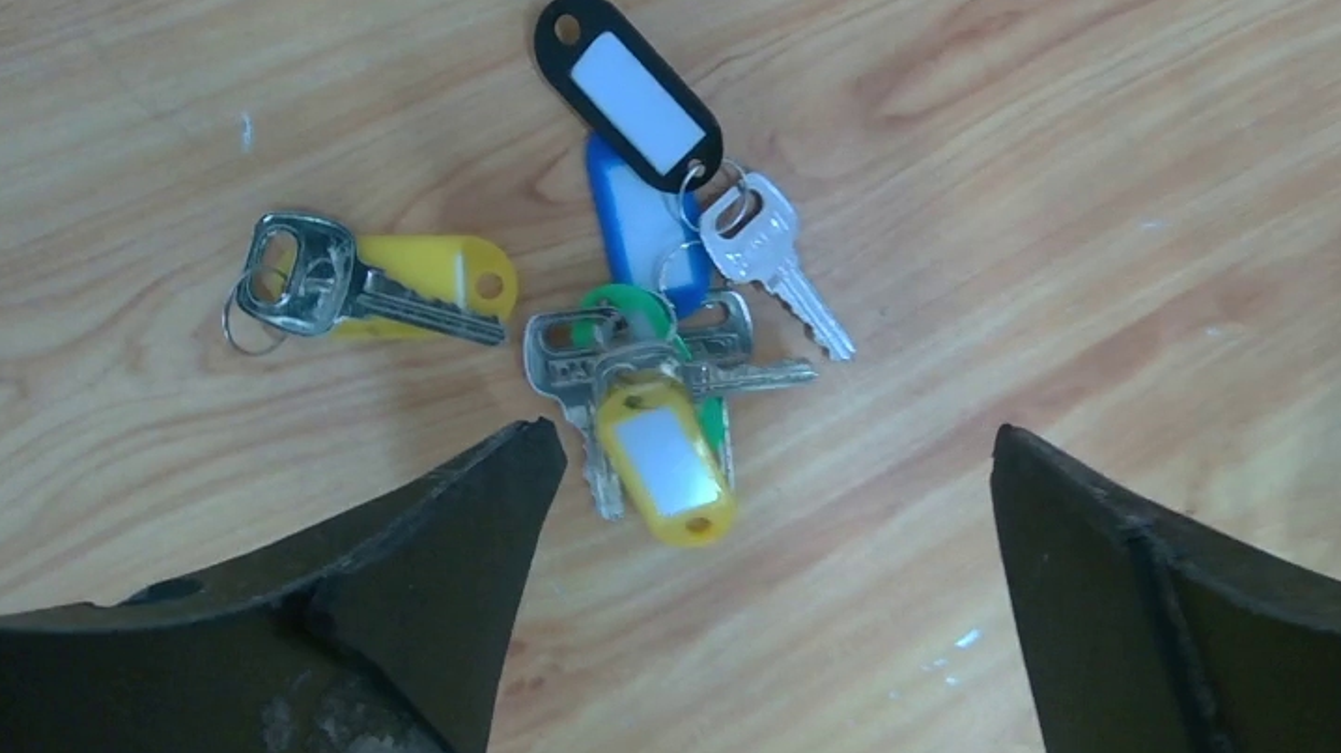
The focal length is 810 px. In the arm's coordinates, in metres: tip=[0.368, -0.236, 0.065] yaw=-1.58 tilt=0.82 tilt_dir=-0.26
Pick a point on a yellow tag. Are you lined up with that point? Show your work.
Yellow tag: pixel (663, 460)
Spot straight below the gripper: (719, 399)
Error right in the picture ≈ -0.015 m
Error up in the picture ≈ -0.011 m
Picture right, in the arm's axes = (cos(yaw), sin(yaw)) = (cos(-1.58), sin(-1.58)) = (-0.009, -1.000)
Picture up, in the arm's axes = (-sin(yaw), cos(yaw)) = (1.000, -0.009)
Move = error right × picture right + error up × picture up = -0.015 × (-0.009, -1.000) + (-0.011) × (1.000, -0.009) = (-0.011, 0.015) m
New position = tip + move = (0.368, -0.236) + (-0.011, 0.015) = (0.357, -0.221) m
Length of the move = √((-0.011)² + 0.015²) = 0.019 m
Lined up (within 0.02 m)? 0.019 < 0.02, so yes
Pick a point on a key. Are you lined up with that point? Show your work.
Key: pixel (757, 255)
Spot straight below the gripper: (719, 399)
Error right in the picture ≈ 0.010 m
Error up in the picture ≈ 0.034 m
Picture right, in the arm's axes = (cos(yaw), sin(yaw)) = (cos(-1.58), sin(-1.58)) = (-0.009, -1.000)
Picture up, in the arm's axes = (-sin(yaw), cos(yaw)) = (1.000, -0.009)
Move = error right × picture right + error up × picture up = 0.010 × (-0.009, -1.000) + 0.034 × (1.000, -0.009) = (0.034, -0.010) m
New position = tip + move = (0.368, -0.236) + (0.034, -0.010) = (0.402, -0.246) m
Length of the move = √(0.034² + (-0.010)²) = 0.035 m
Lined up (within 0.02 m)? 0.035 ≥ 0.02, so no
